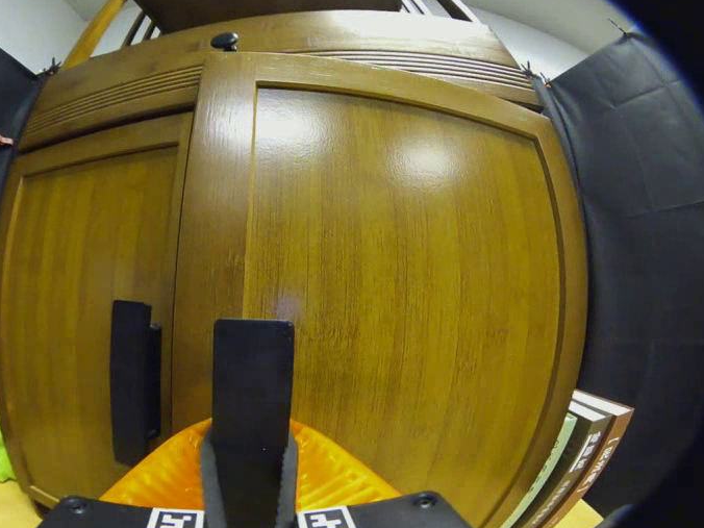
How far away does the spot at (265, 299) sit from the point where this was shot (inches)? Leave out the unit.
5.8
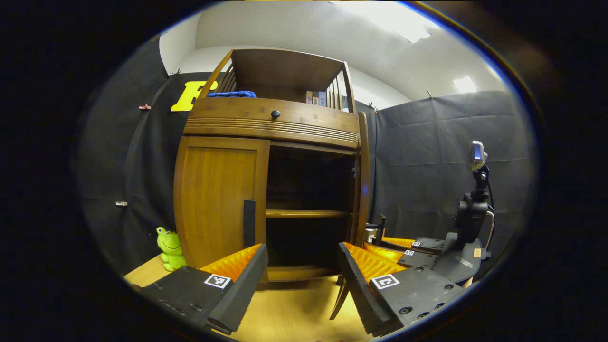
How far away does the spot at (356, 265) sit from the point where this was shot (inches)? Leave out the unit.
3.5
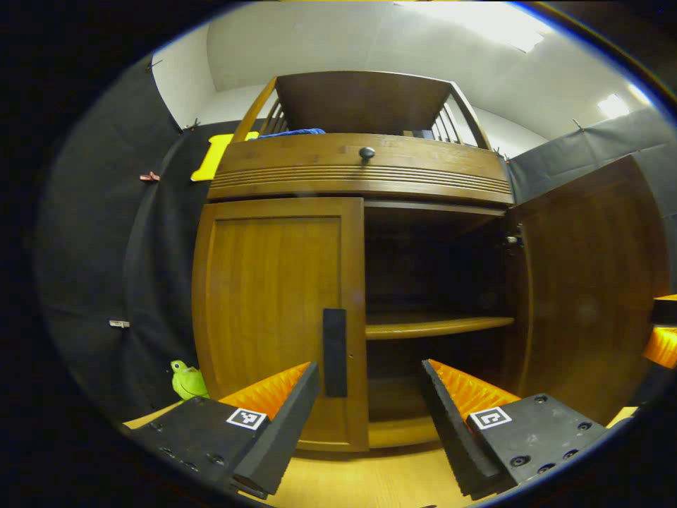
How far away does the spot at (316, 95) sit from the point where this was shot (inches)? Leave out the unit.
24.7
